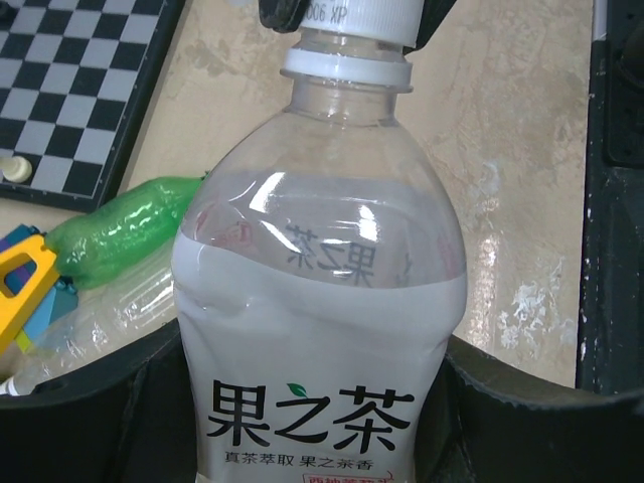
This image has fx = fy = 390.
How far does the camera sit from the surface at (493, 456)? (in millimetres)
Approximately 62 millimetres.
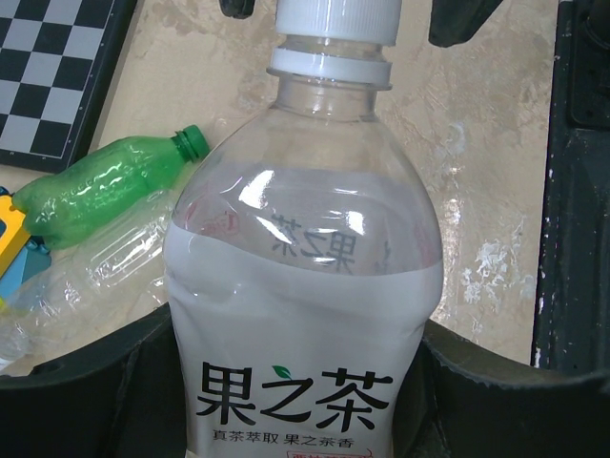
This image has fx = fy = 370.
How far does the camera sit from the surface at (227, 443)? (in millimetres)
Approximately 99 millimetres.
